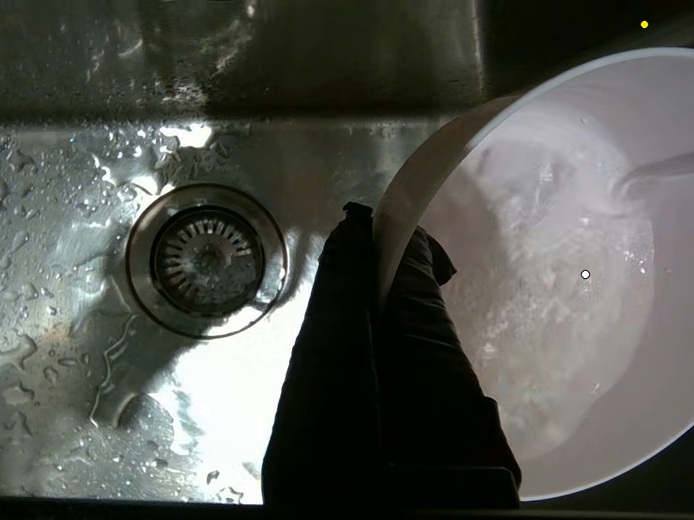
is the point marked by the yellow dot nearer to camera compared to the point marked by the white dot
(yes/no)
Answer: no
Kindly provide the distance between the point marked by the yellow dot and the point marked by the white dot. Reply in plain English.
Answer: Around 13.6 centimetres.
